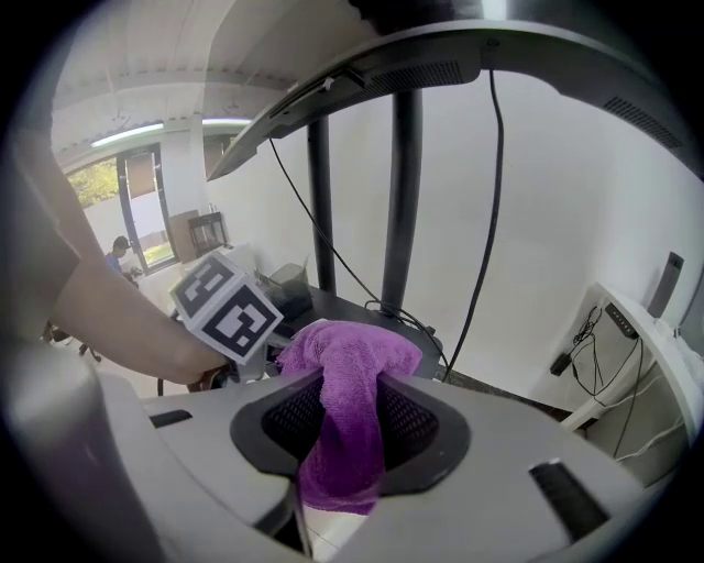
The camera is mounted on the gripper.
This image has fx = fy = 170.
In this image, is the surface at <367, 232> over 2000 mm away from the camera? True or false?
False
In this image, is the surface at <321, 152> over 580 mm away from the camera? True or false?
False
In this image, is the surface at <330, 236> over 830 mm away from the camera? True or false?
False
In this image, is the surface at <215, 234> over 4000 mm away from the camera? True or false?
False
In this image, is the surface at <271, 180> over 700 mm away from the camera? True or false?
True
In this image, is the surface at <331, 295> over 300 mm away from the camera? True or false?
True
